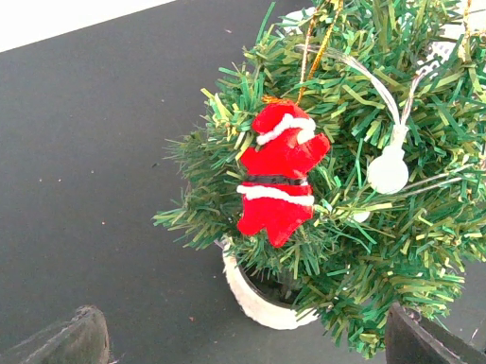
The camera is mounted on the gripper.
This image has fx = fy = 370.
**Question:** From the camera's view, which side of the white ball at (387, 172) should you push, right or left, to slide it away from the red Santa?
**Answer:** left

**Question:** A guess about which side of the red Santa the white ball is on turned out correct. Which side was guessed, left or right?
**Answer:** right

